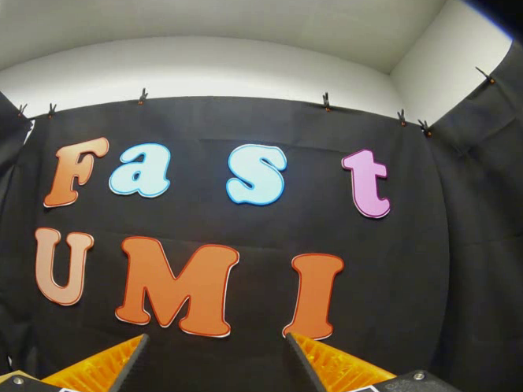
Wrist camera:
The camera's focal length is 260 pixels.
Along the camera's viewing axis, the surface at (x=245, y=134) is 90.5 centimetres out.
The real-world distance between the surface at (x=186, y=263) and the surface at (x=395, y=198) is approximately 75.0 centimetres.
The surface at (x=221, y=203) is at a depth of 78.5 centimetres.
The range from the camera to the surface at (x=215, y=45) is 206.1 centimetres.
